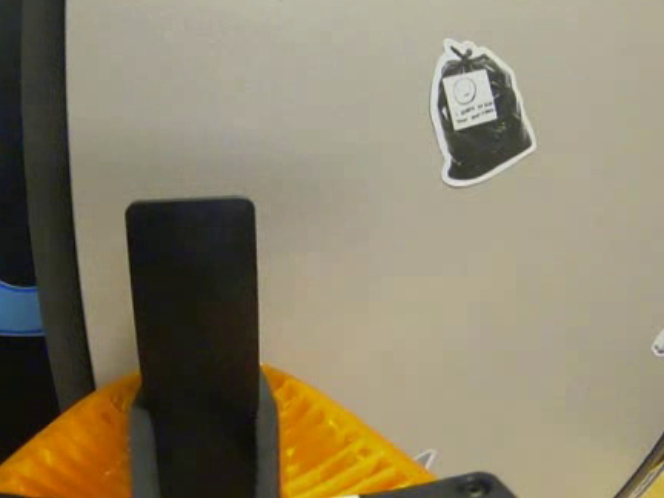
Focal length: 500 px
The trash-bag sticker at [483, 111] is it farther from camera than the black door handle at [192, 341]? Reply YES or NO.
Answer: YES
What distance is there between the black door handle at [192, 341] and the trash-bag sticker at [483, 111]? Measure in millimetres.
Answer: 121 mm
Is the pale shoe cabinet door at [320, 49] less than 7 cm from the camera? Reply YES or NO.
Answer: NO
